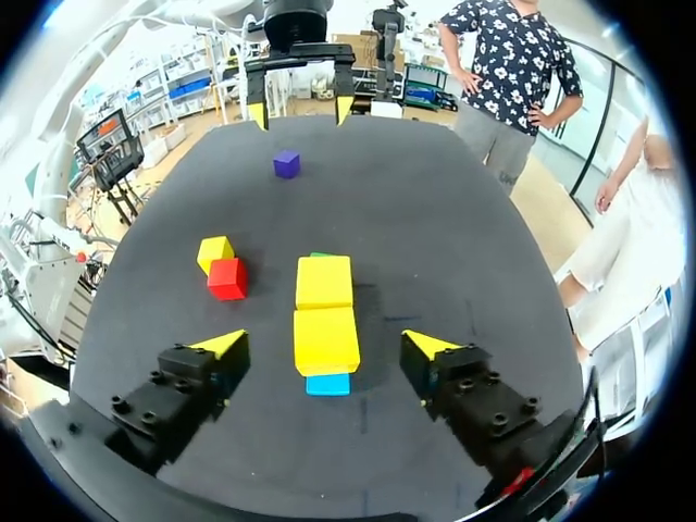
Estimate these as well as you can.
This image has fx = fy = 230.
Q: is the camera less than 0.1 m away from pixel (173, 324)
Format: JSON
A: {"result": false}
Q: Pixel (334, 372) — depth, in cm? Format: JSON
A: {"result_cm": 10.9}
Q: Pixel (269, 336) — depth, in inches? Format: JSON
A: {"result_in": 7.5}
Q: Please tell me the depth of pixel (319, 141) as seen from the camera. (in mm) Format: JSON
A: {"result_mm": 417}
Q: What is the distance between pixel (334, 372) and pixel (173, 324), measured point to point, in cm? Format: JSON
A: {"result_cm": 18.8}
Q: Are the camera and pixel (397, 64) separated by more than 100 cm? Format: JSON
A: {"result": true}
